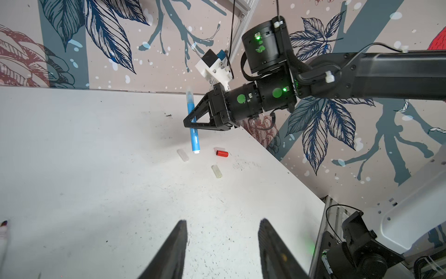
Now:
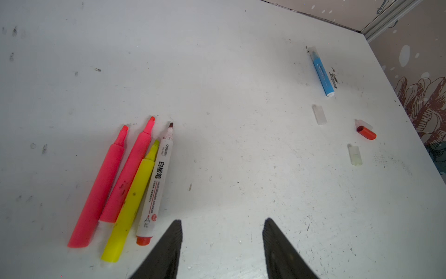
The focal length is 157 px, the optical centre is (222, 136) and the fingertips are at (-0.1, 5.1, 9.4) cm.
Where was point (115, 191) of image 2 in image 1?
out of view
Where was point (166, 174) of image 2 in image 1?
out of view
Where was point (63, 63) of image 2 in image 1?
out of view
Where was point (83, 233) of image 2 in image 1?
out of view
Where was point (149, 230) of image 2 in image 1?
out of view
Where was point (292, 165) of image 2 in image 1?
[165, 200]
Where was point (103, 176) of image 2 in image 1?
out of view
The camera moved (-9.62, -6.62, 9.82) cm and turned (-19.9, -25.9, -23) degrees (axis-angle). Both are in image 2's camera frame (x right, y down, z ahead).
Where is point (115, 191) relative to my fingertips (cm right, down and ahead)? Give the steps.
Same point in image 1: out of view, so can't triangulate
Depth by eye ≈ 16.2 cm
Right of the camera ≈ -11.1 cm
Down from the camera ≈ 5.3 cm
From the fingertips = (right, down, depth) - fingertips = (-11.1, 5.3, 16.2) - (-0.1, 5.1, 9.4) = (-11.0, 0.2, 6.8) cm
Between the fingers? no
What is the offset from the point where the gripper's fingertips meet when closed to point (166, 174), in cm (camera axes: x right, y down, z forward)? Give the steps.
Same point in image 1: out of view, so can't triangulate
Depth by eye ≈ 18.8 cm
Right of the camera ≈ -6.7 cm
Down from the camera ≈ 4.2 cm
From the fingertips = (right, down, depth) - fingertips = (-6.7, 4.2, 18.8) - (-0.1, 5.1, 9.4) = (-6.6, -0.9, 9.4) cm
Between the fingers? no
